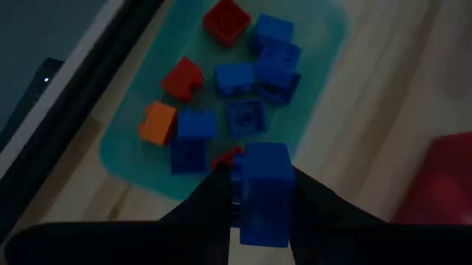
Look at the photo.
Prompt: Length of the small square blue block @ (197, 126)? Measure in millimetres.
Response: 31

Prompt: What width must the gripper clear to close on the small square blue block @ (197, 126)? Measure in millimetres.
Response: 21

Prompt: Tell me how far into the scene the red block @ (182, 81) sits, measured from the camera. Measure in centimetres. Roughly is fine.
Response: 20

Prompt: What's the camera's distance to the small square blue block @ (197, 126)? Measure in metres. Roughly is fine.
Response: 0.19

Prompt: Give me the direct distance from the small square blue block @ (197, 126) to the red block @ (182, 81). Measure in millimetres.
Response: 39

